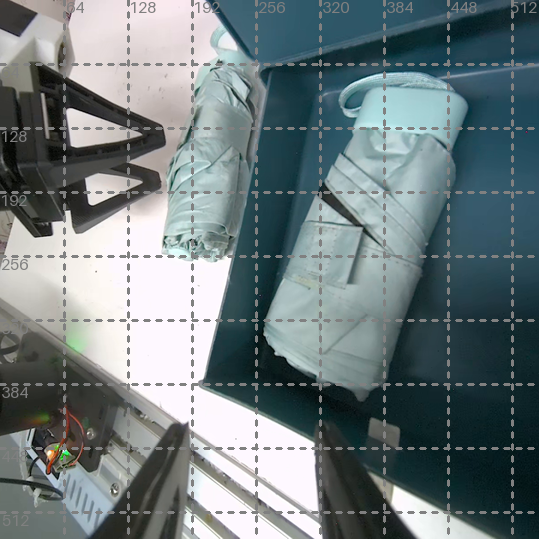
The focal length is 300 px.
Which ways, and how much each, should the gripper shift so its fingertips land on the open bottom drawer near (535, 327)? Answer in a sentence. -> I can touch the open bottom drawer near (535, 327) with my fingertips by moving 135 mm right, 1 mm up and 54 mm forward.
